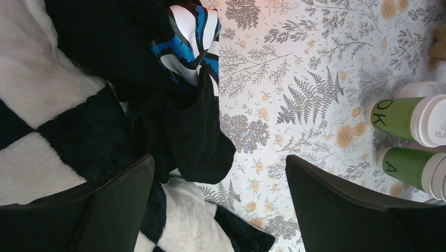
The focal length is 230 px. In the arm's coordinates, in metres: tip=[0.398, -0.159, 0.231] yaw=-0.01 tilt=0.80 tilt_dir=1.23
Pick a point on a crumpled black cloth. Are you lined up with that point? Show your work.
Crumpled black cloth: pixel (184, 132)
Where the gripper would land if it went straight down: (191, 133)
Error right in the picture: about -0.007 m
Error up in the picture: about 0.002 m
Picture right, in the arm's axes = (cos(yaw), sin(yaw)) = (cos(-0.01), sin(-0.01)) = (1.000, -0.010)
Picture up, in the arm's axes = (-sin(yaw), cos(yaw)) = (0.010, 1.000)
Move = error right * picture right + error up * picture up = -0.007 * (1.000, -0.010) + 0.002 * (0.010, 1.000) = (-0.007, 0.002) m
Goal = tip + move = (0.398, -0.159) + (-0.007, 0.002) = (0.391, -0.157) m
Distance to move = sqrt((-0.007)^2 + 0.002^2) = 0.007 m
Lined up (within 0.02 m)? 0.007 < 0.02, so yes
